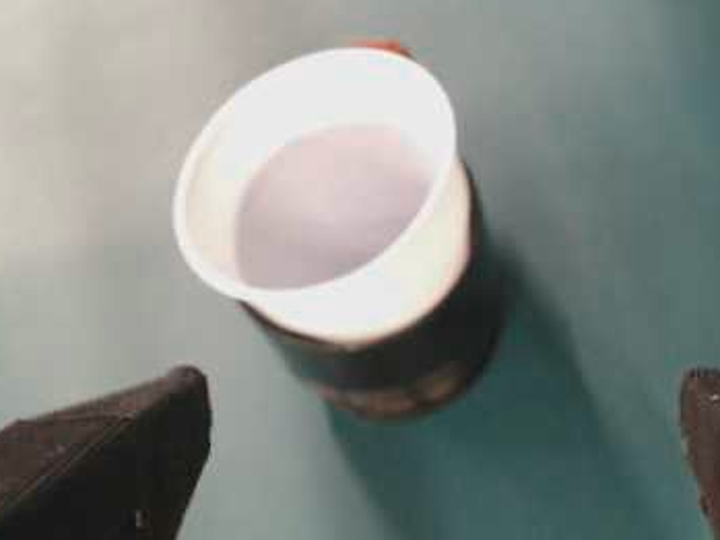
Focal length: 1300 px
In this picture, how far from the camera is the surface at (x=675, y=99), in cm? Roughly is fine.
43 centimeters.
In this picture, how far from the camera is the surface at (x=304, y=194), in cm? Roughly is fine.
39 centimeters.
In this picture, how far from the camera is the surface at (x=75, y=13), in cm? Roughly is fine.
51 centimeters.
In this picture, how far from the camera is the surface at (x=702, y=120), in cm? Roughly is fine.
43 centimeters.
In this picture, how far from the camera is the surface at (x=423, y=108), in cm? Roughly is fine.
35 centimeters.
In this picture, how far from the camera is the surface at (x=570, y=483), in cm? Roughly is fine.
38 centimeters.
